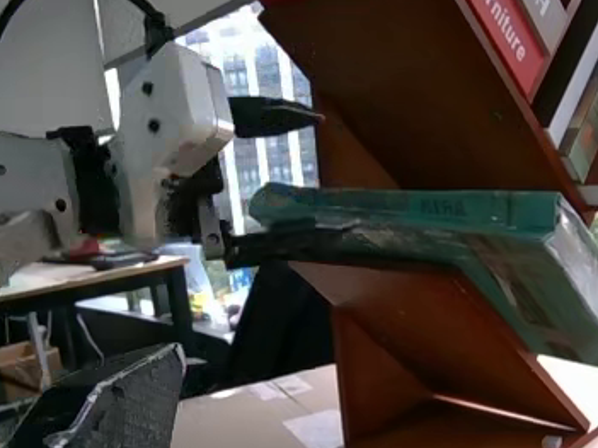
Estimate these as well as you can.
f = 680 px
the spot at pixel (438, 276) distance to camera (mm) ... 383
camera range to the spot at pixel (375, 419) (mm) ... 544
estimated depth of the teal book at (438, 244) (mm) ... 367
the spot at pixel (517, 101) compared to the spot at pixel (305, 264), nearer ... spot at pixel (517, 101)
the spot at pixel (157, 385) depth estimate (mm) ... 92
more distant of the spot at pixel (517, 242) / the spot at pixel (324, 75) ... spot at pixel (324, 75)
